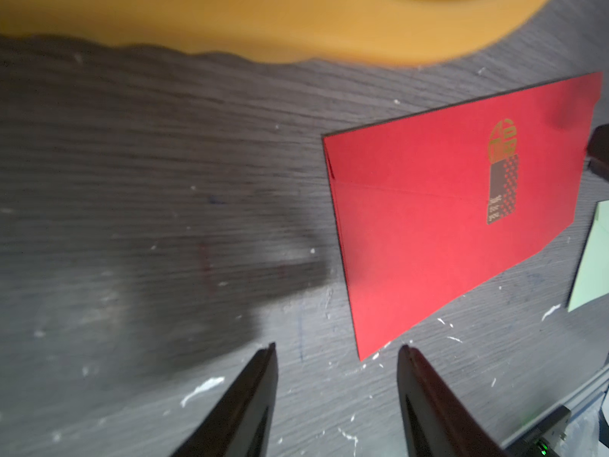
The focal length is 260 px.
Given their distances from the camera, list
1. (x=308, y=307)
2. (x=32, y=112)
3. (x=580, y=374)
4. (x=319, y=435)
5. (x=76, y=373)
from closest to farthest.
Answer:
(x=32, y=112) → (x=76, y=373) → (x=308, y=307) → (x=319, y=435) → (x=580, y=374)

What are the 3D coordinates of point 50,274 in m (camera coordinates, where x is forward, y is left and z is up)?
(0.077, 0.068, -0.011)

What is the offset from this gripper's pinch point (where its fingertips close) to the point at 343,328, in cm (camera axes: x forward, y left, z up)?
(2.9, -0.9, 0.2)

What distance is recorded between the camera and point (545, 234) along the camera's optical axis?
7.07 inches

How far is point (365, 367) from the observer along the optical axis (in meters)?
0.139

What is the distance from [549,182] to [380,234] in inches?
5.81

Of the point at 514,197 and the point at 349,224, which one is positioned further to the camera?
the point at 514,197

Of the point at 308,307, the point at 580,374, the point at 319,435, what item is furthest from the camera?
the point at 580,374

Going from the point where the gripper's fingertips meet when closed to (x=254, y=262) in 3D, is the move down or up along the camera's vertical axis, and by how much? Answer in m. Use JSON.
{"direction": "up", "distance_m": 0.036}

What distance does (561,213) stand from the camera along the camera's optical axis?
18.2 cm

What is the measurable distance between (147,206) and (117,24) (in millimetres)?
43

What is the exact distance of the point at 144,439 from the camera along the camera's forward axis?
0.102 metres

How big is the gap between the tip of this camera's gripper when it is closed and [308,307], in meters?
0.025

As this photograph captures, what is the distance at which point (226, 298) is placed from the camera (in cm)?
9.8

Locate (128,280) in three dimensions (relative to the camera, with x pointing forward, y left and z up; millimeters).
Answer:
(85, 53, -15)

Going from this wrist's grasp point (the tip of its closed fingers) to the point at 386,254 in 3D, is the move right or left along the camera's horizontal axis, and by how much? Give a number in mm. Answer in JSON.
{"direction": "right", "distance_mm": 30}

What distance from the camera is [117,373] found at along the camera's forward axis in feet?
0.300

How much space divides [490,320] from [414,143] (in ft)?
0.507

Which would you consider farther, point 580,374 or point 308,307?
point 580,374

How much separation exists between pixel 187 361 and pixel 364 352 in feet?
0.277

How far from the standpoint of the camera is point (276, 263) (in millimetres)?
102

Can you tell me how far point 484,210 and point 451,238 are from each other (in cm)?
2.9

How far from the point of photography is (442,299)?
150 millimetres

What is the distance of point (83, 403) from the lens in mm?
90

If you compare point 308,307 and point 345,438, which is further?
point 345,438

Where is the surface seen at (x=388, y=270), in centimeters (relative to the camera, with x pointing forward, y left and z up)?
(12.5, -4.3, -2.0)

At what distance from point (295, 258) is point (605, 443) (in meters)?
0.770
